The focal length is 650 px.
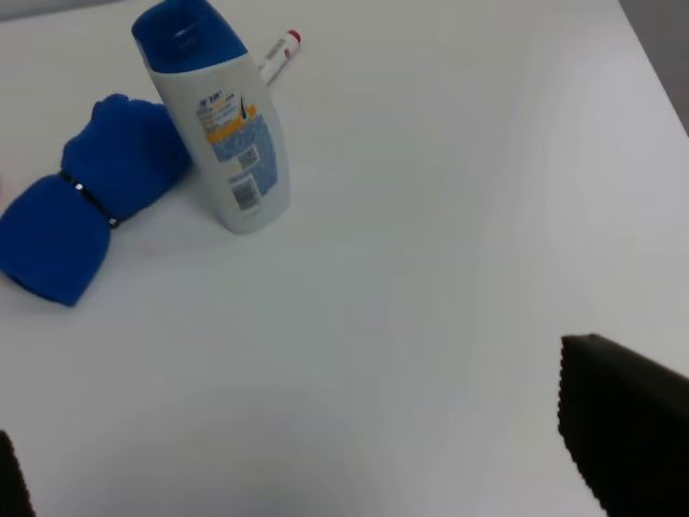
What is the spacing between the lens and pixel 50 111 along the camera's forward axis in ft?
1.666

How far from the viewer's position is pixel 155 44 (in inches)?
12.18

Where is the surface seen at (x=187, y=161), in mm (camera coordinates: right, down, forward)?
(-103, -68, 436)

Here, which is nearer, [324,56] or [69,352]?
[69,352]

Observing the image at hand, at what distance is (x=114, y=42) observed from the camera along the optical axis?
21.94 inches

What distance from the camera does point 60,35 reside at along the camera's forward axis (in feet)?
1.882

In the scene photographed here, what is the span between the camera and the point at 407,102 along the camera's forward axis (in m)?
0.471

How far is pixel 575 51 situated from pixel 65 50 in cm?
41.5

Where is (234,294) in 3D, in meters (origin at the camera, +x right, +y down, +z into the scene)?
(-0.064, 0.019, 0.384)

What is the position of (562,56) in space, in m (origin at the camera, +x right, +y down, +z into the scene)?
(0.162, -0.152, 0.483)

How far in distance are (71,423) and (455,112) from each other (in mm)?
315

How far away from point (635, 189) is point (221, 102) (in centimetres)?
25.3

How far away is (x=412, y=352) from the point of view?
349mm

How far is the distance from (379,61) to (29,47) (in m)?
0.307

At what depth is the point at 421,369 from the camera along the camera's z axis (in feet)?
1.122

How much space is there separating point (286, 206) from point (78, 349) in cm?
15.0

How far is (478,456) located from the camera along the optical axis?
312 mm

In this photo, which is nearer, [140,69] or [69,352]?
[69,352]

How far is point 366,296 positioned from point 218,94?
5.42 inches

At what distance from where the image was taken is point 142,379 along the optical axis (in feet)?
1.170
